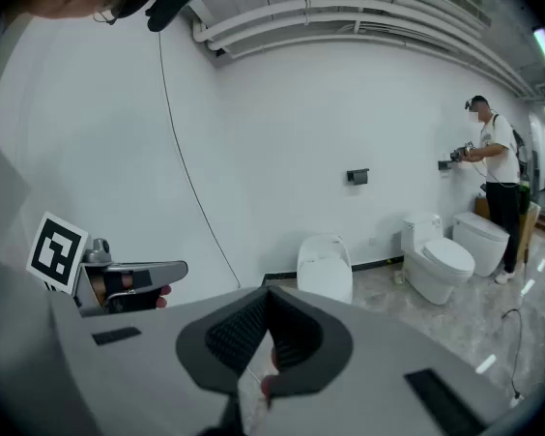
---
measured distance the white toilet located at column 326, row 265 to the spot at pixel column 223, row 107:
1.74m.
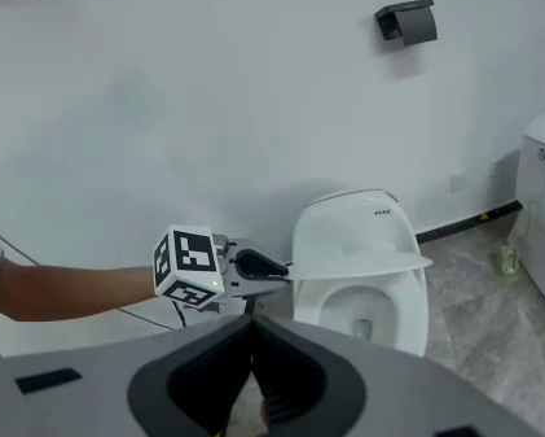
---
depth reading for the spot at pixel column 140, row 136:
0.76m.
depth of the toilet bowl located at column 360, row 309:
0.50m.
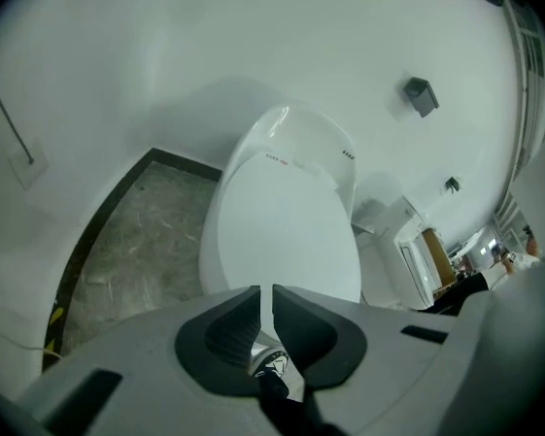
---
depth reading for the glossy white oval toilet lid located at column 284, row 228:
0.28m.
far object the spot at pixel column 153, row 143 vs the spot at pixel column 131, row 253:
The spot at pixel column 153, row 143.
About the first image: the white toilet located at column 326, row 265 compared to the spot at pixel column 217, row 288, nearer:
The spot at pixel column 217, row 288.
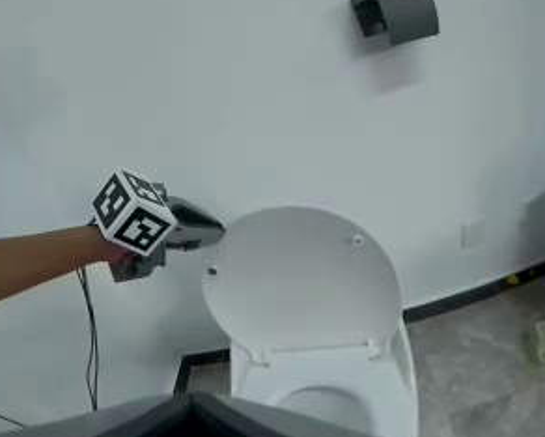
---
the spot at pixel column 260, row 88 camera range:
0.71m.
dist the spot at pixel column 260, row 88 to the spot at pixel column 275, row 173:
0.23m.
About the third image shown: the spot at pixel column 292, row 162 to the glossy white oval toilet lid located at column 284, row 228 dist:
0.28m.
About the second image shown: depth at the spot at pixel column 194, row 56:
0.57m.
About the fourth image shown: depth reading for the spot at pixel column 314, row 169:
0.81m.
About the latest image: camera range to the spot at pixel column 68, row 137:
0.70m.
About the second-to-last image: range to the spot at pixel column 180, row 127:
0.59m.
